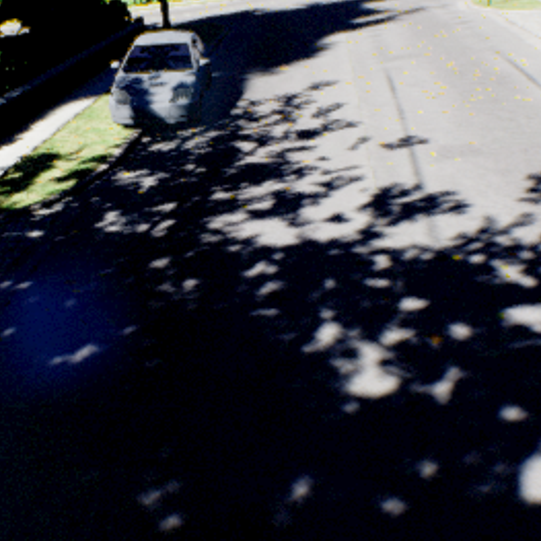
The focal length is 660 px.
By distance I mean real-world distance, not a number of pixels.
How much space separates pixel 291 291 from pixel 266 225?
1794 millimetres

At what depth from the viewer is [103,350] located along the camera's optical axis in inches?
256

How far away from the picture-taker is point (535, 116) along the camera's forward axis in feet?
41.0

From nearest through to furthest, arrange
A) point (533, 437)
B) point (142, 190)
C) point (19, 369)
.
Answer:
1. point (533, 437)
2. point (19, 369)
3. point (142, 190)

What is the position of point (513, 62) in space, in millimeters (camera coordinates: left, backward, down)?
(-5485, -16350, -4901)

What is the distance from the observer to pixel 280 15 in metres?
28.8

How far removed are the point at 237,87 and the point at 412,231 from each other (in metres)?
9.50

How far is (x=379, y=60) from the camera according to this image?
18062mm

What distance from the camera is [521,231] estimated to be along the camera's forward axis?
335 inches

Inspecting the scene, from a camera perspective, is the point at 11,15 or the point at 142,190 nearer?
the point at 142,190

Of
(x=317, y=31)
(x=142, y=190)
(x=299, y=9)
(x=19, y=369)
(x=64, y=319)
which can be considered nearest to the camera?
(x=19, y=369)

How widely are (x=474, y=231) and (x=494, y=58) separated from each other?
32.9 ft

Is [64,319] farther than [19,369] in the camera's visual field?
Yes

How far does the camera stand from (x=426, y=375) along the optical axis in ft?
20.1

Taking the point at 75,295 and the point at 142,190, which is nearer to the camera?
the point at 75,295

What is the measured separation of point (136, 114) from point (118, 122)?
0.51m

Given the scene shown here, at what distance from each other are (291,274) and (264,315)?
92cm

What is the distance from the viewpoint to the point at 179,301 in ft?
23.9

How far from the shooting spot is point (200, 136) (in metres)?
13.0

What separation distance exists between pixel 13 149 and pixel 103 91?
512 centimetres

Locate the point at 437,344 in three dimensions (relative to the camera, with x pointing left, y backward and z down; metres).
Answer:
(-1.44, -6.51, 0.63)

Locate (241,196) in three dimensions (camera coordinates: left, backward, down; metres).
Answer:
(0.46, -9.96, -1.13)

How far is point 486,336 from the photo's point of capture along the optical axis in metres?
6.61
